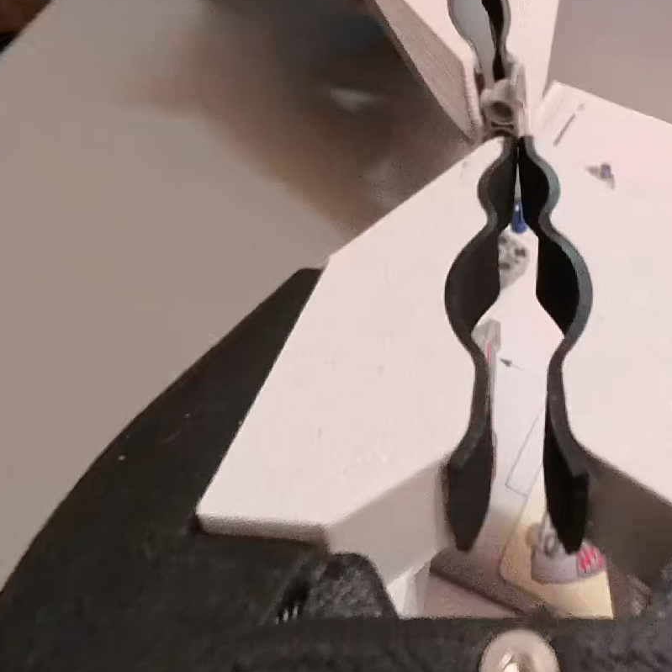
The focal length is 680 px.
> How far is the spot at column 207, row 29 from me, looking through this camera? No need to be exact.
It's 29 cm away.
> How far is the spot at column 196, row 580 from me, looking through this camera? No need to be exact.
About 7 cm from the camera.
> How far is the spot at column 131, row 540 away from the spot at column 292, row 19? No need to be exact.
Approximately 27 cm.
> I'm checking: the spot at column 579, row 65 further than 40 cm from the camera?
No.
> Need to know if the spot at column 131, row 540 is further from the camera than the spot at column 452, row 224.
No.
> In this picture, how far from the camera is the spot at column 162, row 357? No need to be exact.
It's 21 cm away.
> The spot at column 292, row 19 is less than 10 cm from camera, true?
No.
